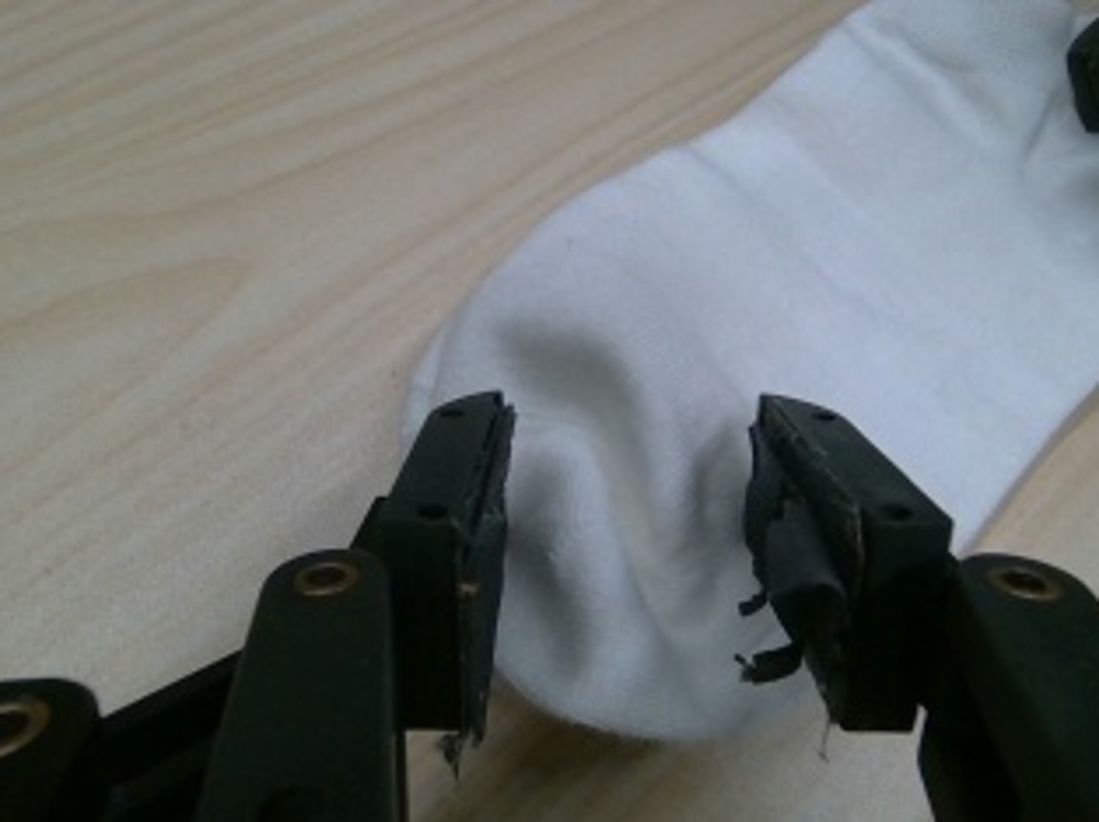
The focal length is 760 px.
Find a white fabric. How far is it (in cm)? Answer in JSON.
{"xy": [873, 257], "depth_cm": 13.1}
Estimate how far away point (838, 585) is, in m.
0.07
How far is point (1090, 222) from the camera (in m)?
0.15
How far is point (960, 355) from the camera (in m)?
0.12
